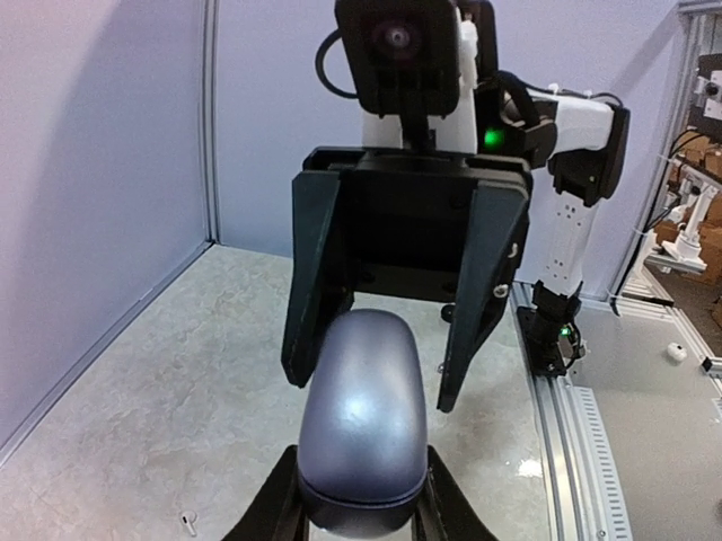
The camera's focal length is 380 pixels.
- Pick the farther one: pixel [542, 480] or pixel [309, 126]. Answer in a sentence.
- Pixel [309, 126] is more distant.
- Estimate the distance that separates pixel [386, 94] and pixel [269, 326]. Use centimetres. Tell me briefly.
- Close to 56.8 centimeters.
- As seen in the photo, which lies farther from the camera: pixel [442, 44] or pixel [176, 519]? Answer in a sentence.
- Pixel [176, 519] is farther.
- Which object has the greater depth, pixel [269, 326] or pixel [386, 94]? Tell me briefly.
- Farther: pixel [269, 326]
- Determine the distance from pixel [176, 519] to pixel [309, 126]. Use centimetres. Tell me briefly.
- Straight line: 74.0 centimeters.
